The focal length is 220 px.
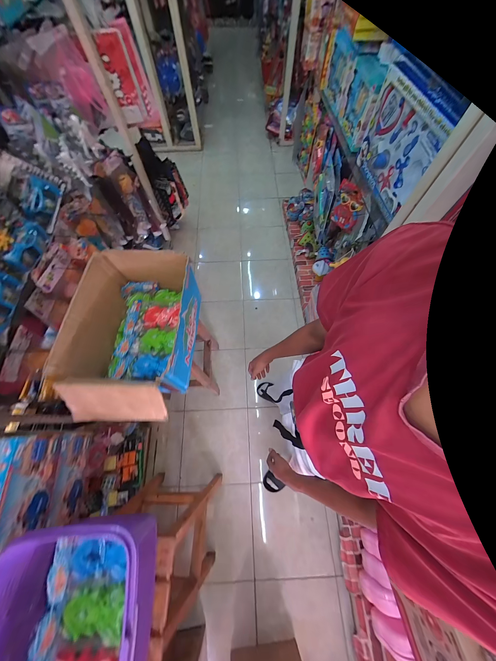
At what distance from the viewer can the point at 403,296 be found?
22.2 cm

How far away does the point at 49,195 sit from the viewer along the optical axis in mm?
686

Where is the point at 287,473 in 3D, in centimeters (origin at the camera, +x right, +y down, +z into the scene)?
(10.4, 37.7, 57.9)

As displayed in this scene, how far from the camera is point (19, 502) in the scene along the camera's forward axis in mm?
545

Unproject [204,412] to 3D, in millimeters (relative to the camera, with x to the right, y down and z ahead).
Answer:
(-273, 506, 1361)

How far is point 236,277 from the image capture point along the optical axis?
1.856 m

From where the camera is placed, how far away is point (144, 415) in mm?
608

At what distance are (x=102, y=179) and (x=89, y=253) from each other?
67.3 cm

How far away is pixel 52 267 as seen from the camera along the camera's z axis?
2.869 ft

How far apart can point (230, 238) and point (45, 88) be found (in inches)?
47.75

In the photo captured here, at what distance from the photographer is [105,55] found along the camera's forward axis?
3.361 feet

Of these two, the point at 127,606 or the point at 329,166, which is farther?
the point at 329,166

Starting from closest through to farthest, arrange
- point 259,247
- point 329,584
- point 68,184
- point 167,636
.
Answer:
point 167,636
point 68,184
point 329,584
point 259,247

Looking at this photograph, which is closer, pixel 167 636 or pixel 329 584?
pixel 167 636

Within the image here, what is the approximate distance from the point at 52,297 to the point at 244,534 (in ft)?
4.710

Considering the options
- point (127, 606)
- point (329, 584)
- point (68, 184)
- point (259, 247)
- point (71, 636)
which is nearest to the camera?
point (127, 606)

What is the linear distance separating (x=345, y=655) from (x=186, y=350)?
5.106 ft

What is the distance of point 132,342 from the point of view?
0.769m

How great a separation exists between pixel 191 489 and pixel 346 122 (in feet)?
6.125

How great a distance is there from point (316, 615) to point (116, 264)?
1.720 meters

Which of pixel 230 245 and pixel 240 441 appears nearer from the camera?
pixel 240 441

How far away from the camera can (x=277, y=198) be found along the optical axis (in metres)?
2.008

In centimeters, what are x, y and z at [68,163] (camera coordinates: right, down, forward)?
(-60.5, -56.3, 74.0)
